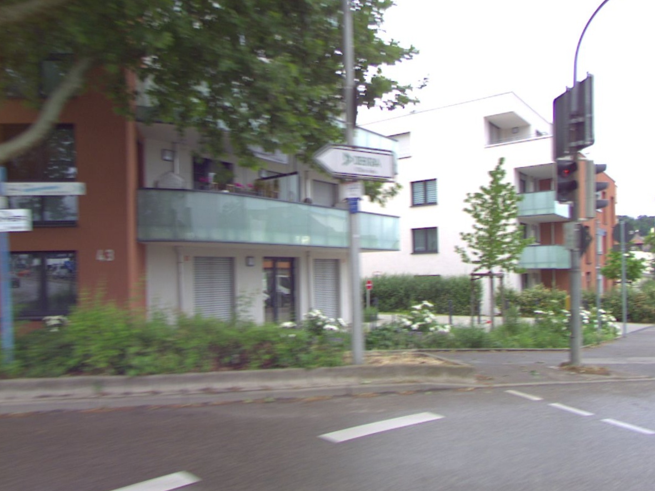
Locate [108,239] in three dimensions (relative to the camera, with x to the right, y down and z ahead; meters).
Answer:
(-5.05, -0.15, 12.23)

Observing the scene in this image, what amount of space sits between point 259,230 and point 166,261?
2773 mm

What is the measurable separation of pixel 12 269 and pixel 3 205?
61.8 inches

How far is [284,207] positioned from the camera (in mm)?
16191

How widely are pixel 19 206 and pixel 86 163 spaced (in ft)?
6.31

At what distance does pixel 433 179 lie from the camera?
116 ft

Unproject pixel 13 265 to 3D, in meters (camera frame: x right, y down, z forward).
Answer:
(-7.65, 0.46, 12.61)

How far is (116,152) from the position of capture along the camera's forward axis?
40.6 feet

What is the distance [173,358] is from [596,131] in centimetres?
675

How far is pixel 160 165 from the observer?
1516 centimetres

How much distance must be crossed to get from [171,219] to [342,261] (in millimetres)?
9933

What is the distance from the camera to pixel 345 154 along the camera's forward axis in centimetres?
739

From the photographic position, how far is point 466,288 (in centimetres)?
3064

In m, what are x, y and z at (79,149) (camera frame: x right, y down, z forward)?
(-5.71, -2.15, 12.24)

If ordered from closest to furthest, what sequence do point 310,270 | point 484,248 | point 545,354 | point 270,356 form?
1. point 270,356
2. point 545,354
3. point 484,248
4. point 310,270

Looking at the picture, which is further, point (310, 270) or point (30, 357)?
point (310, 270)

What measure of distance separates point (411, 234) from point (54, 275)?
2456 cm

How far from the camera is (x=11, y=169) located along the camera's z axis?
12201 mm

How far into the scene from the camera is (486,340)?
11.5m

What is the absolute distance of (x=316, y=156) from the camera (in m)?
7.11

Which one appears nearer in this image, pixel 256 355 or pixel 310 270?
pixel 256 355

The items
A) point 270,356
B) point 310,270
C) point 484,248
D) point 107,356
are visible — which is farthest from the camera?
point 310,270

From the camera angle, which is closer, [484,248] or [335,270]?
[484,248]
